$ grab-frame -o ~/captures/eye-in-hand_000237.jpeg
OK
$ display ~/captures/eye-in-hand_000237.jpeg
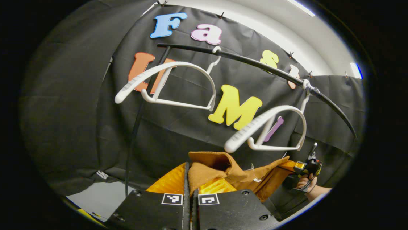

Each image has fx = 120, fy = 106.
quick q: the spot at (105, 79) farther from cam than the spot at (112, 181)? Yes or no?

No

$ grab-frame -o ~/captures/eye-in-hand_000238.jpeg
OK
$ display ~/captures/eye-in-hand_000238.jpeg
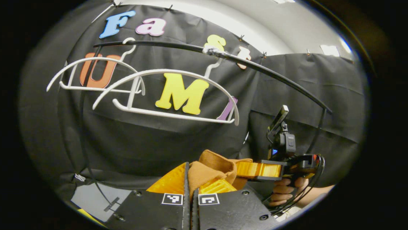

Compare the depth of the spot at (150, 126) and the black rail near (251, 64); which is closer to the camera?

The black rail near (251, 64)

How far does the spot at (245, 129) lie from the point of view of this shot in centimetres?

100.1 centimeters

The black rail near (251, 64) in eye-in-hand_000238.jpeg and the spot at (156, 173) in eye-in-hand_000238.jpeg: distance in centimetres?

97.3 centimeters

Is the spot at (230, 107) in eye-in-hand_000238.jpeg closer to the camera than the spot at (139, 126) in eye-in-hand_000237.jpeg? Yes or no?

No

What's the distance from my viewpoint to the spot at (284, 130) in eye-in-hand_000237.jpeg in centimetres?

78.7 centimeters

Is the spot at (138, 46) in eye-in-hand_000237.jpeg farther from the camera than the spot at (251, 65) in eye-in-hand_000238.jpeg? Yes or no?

Yes

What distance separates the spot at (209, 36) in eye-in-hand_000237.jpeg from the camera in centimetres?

60.1 centimeters

